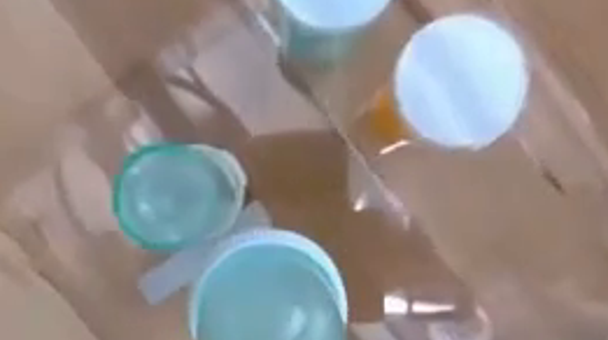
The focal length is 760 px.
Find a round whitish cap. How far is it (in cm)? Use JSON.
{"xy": [460, 68], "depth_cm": 14.8}
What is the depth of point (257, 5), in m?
0.216
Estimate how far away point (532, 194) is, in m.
0.213
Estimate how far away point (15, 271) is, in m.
0.237
